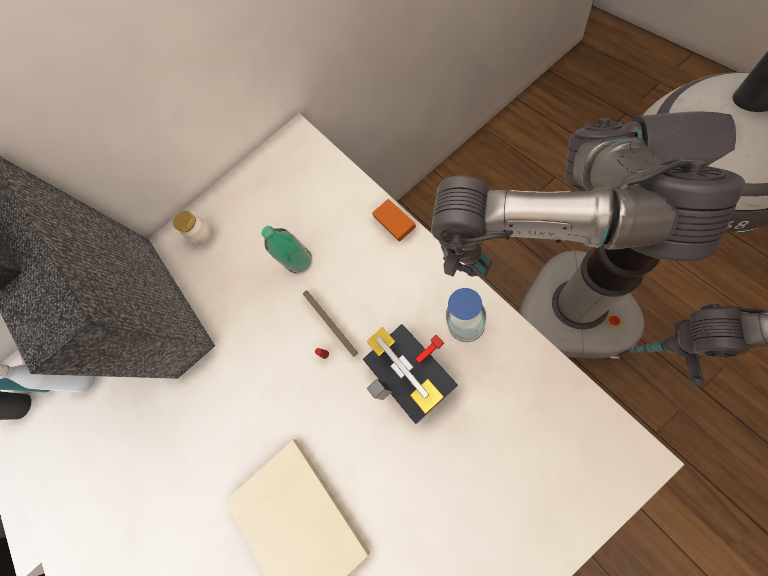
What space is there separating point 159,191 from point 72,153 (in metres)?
0.223

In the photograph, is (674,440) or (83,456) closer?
(83,456)

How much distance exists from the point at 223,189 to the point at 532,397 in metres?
1.049

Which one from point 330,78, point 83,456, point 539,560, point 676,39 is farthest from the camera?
point 676,39

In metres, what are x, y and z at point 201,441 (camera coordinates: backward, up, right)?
(-0.925, -0.377, -0.448)

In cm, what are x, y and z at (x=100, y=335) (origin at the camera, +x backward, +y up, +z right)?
(-68.5, -8.6, -51.5)

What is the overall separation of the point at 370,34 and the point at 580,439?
1258 millimetres

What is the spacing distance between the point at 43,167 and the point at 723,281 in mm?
2259

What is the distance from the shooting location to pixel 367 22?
1.149 metres

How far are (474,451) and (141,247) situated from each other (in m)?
1.038

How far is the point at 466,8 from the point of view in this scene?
53.75 inches

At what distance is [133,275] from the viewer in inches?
35.88

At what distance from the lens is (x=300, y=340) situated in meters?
0.956

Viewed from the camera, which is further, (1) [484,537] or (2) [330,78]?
(2) [330,78]

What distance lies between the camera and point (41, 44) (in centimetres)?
73.2

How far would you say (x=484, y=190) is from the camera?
16.34 inches

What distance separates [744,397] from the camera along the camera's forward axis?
4.519ft

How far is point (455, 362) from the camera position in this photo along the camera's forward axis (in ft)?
2.806

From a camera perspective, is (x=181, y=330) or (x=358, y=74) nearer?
(x=181, y=330)

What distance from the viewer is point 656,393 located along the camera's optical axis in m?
1.441

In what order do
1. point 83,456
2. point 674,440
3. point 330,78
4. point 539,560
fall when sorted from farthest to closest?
1. point 674,440
2. point 330,78
3. point 83,456
4. point 539,560

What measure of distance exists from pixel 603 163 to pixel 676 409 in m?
1.352

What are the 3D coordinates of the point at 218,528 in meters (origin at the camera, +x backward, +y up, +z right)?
(-0.850, -0.542, -0.373)
